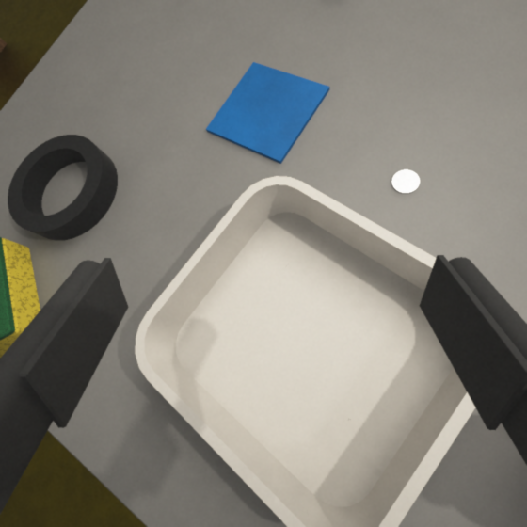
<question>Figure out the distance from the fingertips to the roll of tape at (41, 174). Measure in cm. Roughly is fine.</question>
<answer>36 cm away.</answer>
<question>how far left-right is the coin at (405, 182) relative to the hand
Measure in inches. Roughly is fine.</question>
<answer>Roughly 4 in right.</answer>
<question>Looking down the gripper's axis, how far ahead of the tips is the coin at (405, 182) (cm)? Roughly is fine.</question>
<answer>Something like 18 cm.</answer>
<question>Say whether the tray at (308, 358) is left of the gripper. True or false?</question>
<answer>False.</answer>
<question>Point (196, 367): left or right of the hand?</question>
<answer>I'm going with left.</answer>
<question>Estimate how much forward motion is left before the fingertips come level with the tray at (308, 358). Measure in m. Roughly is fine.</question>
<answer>0.08 m forward.</answer>
